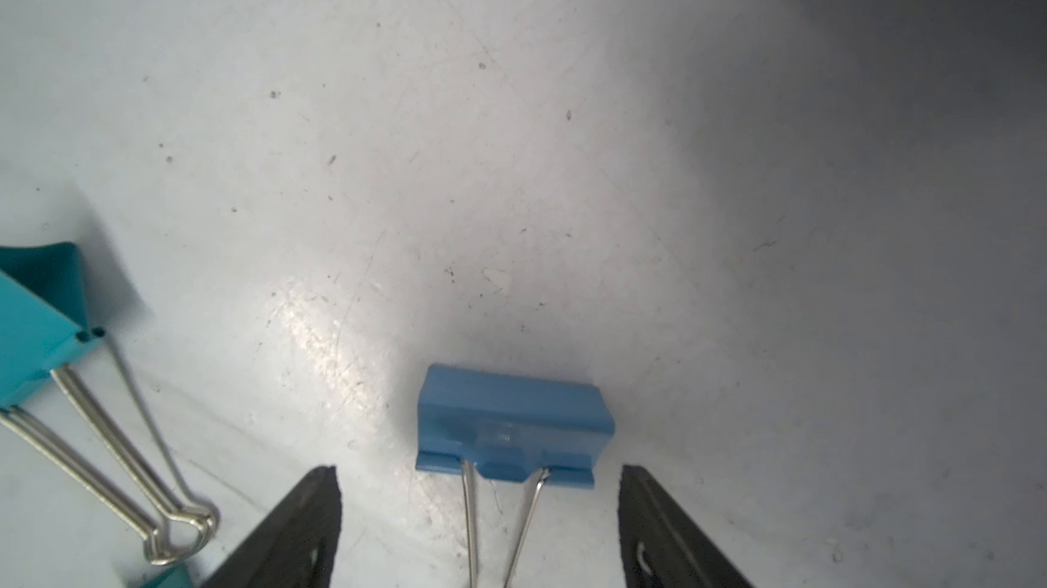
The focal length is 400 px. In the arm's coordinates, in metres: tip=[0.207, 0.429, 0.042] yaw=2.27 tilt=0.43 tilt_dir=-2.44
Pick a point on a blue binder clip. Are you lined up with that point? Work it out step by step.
Blue binder clip: pixel (512, 426)
Spot straight below the gripper: (481, 456)
Offset right in the picture ≈ 0.008 m
Offset up in the picture ≈ 0.010 m
Picture right, in the arm's axes = (cos(yaw), sin(yaw)) = (cos(2.27), sin(2.27)) = (-0.644, 0.765)
Picture up, in the arm's axes = (-sin(yaw), cos(yaw)) = (-0.765, -0.644)
Move = offset right * picture right + offset up * picture up = 0.008 * (-0.644, 0.765) + 0.010 * (-0.765, -0.644) = (-0.013, 0.000) m
New position = tip + move = (0.207, 0.429) + (-0.013, 0.000) = (0.194, 0.429) m
Distance to move = sqrt((-0.013)^2 + 0.000^2) = 0.013 m
Lined up (within 0.02 m)? 0.013 < 0.02, so yes
